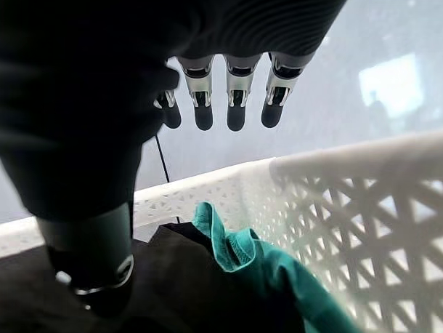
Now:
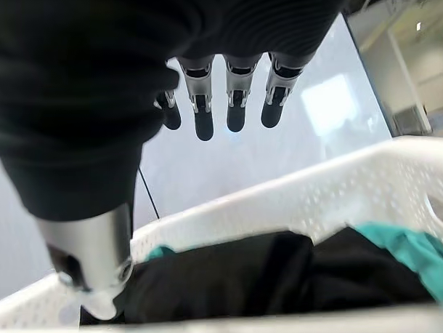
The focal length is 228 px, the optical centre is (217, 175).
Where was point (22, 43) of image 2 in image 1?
on the gripper
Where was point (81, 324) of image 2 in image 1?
out of view
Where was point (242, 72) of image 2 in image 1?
on the gripper
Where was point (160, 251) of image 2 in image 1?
hidden
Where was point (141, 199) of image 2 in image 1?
[152, 159]
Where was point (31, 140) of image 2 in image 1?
on the gripper
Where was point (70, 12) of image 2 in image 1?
on the gripper
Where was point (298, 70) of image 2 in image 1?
on the gripper
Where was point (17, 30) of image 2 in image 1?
on the gripper
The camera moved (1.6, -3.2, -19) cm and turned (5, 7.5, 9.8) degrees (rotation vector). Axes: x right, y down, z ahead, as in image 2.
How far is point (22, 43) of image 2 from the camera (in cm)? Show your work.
Same point in image 1: it moves with the camera, so can't triangulate
Depth by eye ≈ 4.1 cm
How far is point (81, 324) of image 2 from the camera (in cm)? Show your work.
Same point in image 1: out of view, so can't triangulate
Depth by eye ≈ 22.1 cm
